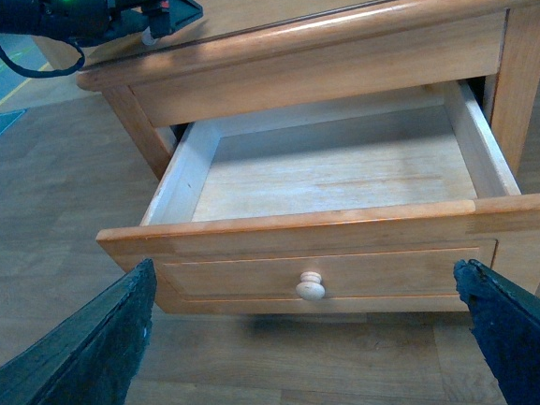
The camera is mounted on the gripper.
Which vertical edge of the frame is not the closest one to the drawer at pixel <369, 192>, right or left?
Left.
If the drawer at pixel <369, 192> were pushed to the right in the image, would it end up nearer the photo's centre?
No.
